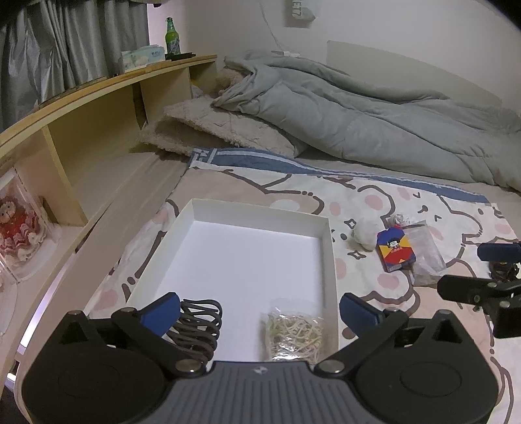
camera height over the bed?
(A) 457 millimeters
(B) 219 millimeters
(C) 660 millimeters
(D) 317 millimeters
D
